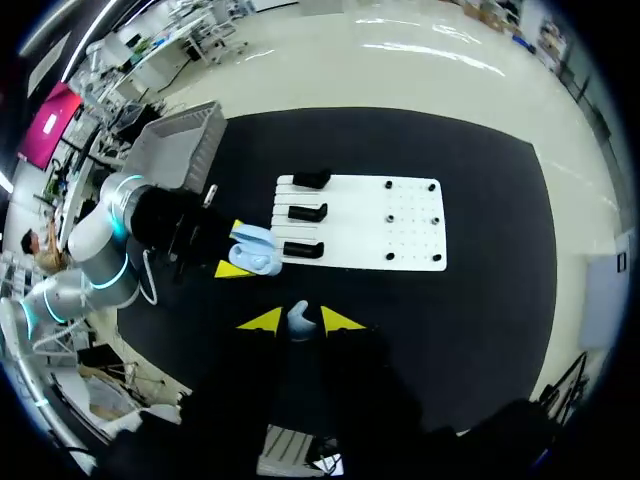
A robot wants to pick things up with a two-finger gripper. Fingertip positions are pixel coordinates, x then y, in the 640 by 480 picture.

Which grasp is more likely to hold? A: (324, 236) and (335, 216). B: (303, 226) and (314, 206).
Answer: B

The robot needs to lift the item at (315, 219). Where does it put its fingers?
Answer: [[308, 228], [310, 204]]

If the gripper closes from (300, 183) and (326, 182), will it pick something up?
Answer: No

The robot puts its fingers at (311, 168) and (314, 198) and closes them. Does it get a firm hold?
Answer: Yes

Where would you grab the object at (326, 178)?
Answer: [[313, 171], [313, 195]]

